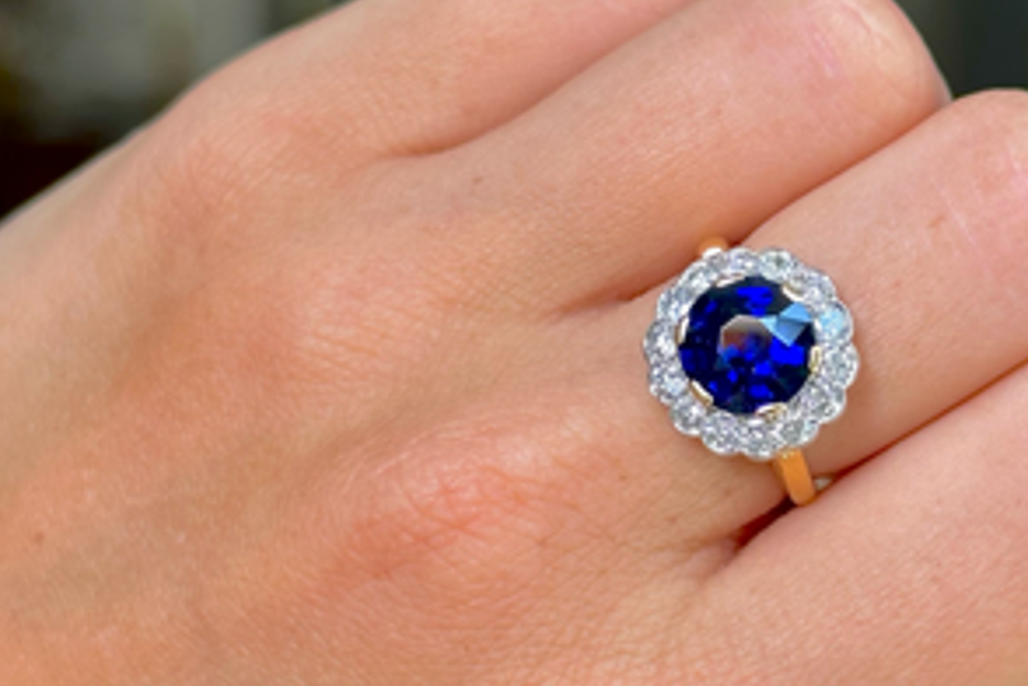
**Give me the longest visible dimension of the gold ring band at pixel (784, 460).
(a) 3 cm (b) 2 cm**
(b)

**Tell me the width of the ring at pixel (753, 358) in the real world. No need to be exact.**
2 cm

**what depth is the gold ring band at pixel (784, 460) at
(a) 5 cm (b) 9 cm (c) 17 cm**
(c)

